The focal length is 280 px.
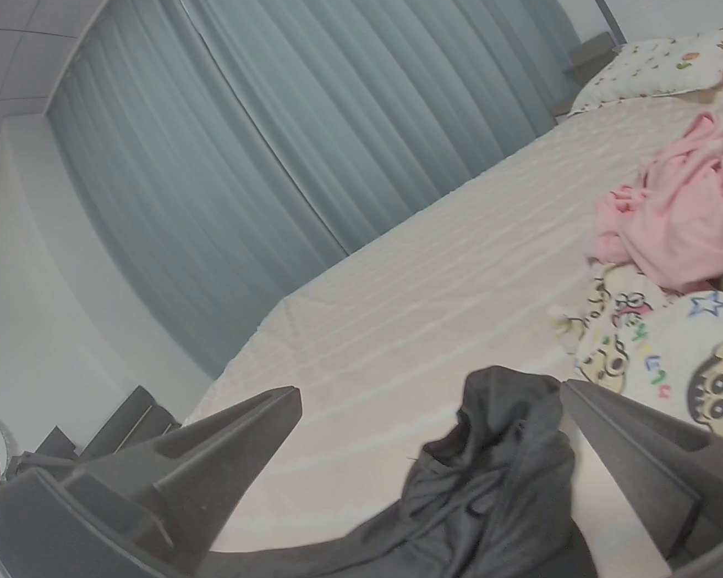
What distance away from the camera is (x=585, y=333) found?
176mm

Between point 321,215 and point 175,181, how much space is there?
0.97m

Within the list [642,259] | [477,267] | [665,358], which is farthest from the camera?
[477,267]

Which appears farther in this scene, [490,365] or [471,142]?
[471,142]

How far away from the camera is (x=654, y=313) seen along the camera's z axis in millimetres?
119

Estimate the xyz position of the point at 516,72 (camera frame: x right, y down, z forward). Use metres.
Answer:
(0.731, -1.073, 1.014)

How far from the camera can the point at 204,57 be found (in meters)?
1.20

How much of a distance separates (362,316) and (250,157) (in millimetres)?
1280

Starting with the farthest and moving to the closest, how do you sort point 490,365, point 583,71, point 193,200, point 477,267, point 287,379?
point 193,200
point 583,71
point 287,379
point 477,267
point 490,365

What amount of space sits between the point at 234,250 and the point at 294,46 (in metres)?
1.19

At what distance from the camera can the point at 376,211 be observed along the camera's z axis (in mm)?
1451

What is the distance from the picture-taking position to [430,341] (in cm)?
36.9

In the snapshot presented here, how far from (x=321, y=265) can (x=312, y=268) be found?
5.9cm

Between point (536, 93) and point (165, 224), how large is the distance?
2340 mm

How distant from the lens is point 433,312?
0.42 metres

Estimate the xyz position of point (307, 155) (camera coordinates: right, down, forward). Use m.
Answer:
(-0.299, -0.673, 1.375)

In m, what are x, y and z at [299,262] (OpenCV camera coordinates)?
(-0.359, -0.145, 1.659)

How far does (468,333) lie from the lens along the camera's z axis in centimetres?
32.8

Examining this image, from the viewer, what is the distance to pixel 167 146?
1467 mm

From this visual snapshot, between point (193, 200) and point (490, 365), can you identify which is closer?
point (490, 365)

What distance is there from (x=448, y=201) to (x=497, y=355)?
779 mm

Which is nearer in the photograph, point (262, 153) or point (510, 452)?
point (510, 452)

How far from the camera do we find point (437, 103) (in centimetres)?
115.3
